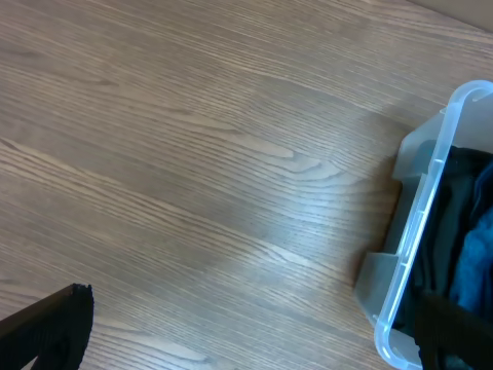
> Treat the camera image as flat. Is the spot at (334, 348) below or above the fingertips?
below
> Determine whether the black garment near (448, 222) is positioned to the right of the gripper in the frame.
yes
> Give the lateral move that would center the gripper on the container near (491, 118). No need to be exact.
25 cm to the right
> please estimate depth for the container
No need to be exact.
35 cm
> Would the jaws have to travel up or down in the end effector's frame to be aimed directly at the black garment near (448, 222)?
down
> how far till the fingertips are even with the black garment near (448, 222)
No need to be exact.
20 cm
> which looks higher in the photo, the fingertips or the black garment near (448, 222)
the black garment near (448, 222)
